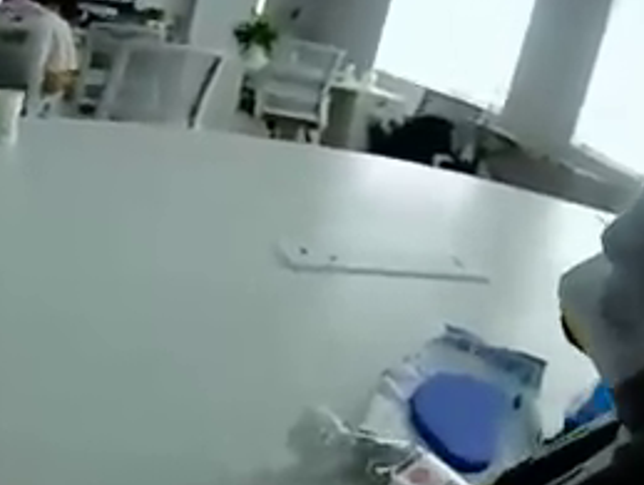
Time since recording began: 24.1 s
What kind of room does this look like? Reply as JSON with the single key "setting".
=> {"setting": "office"}
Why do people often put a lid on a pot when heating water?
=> A lid keeps the heat in, so the water boils sooner.
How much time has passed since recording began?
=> 24.1 seconds
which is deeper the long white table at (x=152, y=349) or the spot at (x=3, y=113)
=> The spot at (x=3, y=113).
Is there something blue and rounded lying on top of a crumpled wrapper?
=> Yes, a rounded blue object is resting on a crumpled wrapper.
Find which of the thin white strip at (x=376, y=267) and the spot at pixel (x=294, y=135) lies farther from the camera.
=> The spot at pixel (x=294, y=135).
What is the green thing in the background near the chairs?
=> It is a leafy plant.
